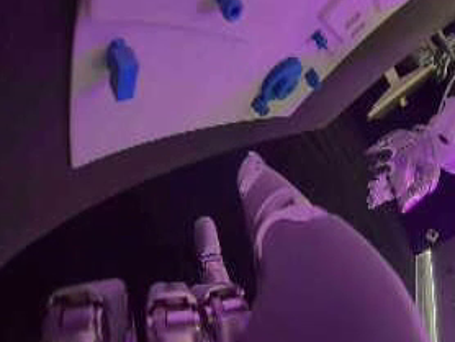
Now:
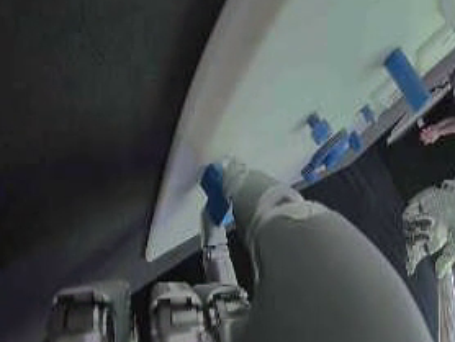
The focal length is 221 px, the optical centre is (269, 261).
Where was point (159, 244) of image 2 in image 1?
[86, 146]
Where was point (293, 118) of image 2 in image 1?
out of view
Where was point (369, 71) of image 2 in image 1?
out of view
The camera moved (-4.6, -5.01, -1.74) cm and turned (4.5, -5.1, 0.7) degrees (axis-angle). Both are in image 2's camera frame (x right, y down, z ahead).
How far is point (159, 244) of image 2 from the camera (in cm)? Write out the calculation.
In image 1: (86, 146)
Lens distortion: too large to triangulate
Estimated depth ~ 16.4 cm
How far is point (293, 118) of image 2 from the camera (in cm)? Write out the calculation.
In image 1: out of view, so can't triangulate
Estimated depth ~ 11.7 cm
